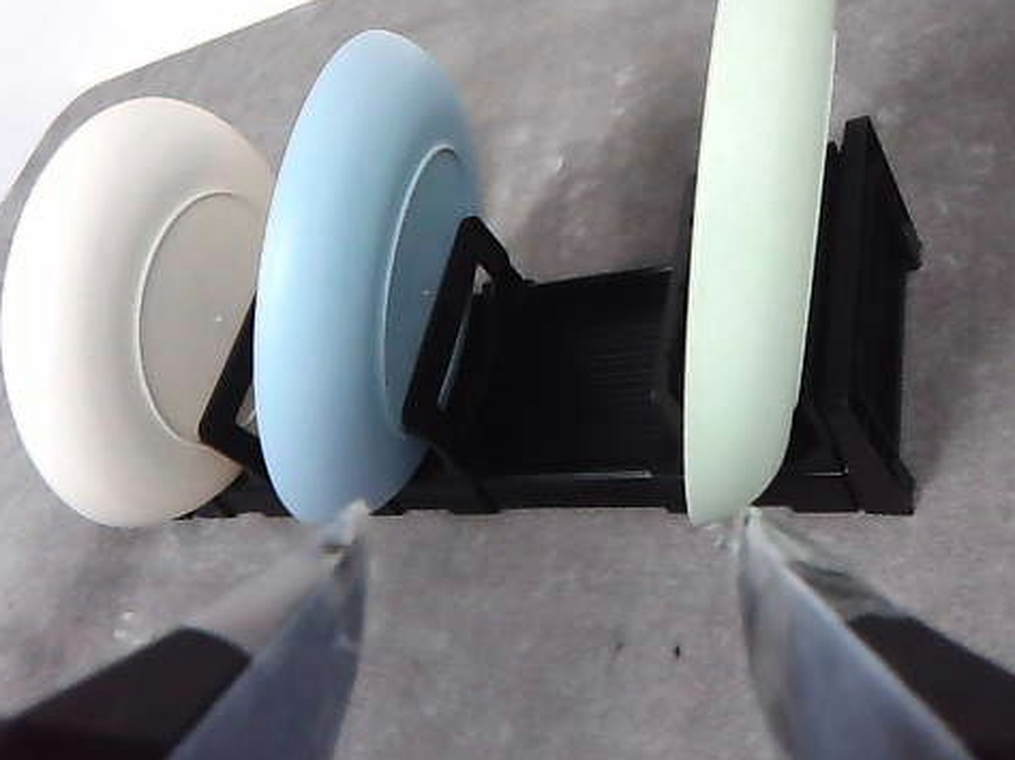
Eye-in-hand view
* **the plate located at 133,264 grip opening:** 10.5cm
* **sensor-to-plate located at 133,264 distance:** 40.8cm
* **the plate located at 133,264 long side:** 18.8cm
